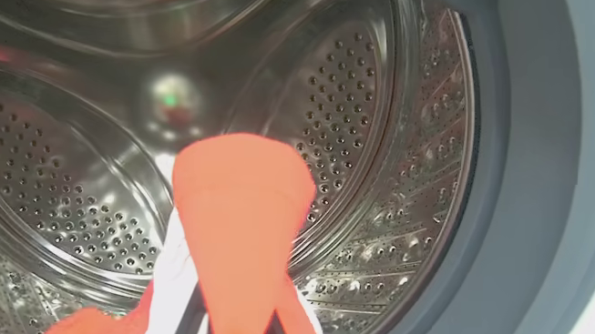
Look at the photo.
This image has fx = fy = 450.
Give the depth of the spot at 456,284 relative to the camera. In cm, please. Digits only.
23.4
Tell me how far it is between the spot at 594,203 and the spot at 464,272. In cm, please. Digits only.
7.0
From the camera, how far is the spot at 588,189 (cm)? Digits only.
17.7
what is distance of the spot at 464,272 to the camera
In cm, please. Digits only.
23.1
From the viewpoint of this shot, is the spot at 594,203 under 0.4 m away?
Yes.
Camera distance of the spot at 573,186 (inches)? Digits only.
7.0
